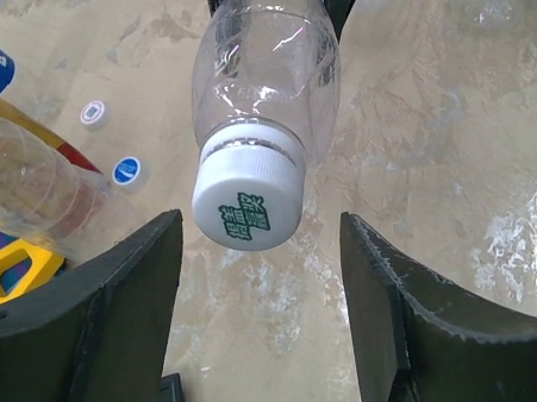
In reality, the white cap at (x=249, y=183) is 1.1 inches wide.
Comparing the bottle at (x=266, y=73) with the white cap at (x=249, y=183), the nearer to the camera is the white cap.
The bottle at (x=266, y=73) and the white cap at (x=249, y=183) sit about 1.6 inches from each other.
